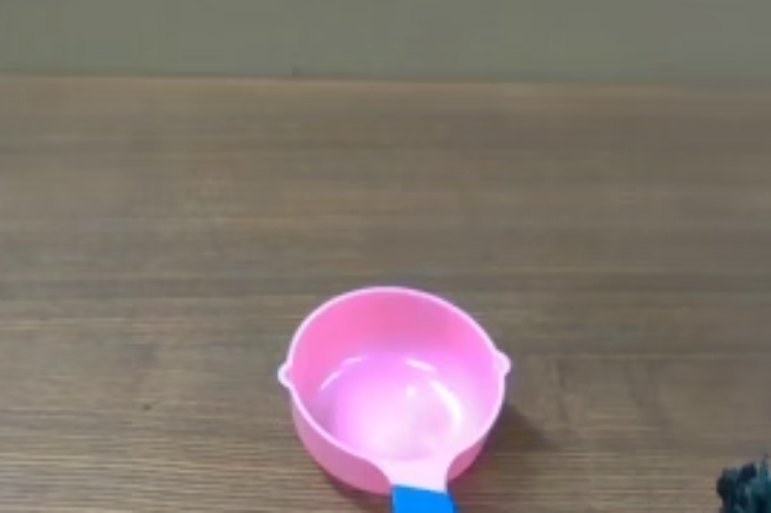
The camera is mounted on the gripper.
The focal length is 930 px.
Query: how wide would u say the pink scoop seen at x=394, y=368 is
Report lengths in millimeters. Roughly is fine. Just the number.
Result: 75
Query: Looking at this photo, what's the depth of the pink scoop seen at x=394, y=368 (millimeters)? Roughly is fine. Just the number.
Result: 353
